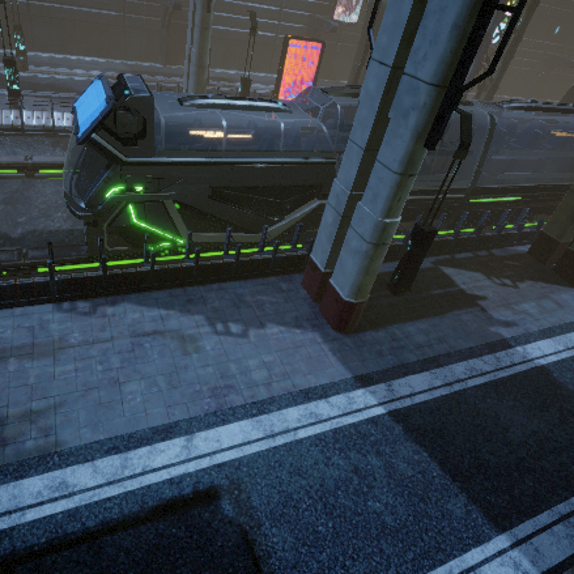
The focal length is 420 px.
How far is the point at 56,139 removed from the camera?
57.3 ft

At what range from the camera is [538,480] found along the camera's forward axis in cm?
968

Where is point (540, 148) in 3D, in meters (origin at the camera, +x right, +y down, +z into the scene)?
(10.56, -5.88, 17.78)

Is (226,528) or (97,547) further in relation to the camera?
(226,528)

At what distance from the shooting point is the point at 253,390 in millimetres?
9695

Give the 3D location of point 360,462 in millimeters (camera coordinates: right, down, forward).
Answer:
(1448, 3496, 9005)

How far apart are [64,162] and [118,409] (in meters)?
12.4

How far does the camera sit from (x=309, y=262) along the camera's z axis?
12235mm

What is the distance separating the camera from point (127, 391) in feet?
29.3

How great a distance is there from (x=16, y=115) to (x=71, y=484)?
53.8ft

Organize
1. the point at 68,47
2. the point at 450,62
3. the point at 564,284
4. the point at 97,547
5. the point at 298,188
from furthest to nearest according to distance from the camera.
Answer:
the point at 68,47, the point at 564,284, the point at 298,188, the point at 450,62, the point at 97,547

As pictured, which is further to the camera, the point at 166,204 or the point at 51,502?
the point at 166,204

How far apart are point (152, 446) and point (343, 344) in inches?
214

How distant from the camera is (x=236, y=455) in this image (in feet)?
27.8

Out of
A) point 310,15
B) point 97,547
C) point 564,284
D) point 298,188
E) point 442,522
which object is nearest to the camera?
point 97,547

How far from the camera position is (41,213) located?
1464 centimetres

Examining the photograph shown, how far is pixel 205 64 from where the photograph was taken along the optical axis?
19.8 metres

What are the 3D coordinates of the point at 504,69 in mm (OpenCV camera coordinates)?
(14370, -14528, 27573)

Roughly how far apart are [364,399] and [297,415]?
1.75 m

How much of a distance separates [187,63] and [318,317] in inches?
645

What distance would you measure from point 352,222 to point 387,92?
304 cm

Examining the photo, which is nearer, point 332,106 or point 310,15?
point 332,106

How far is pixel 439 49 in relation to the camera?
7.27m
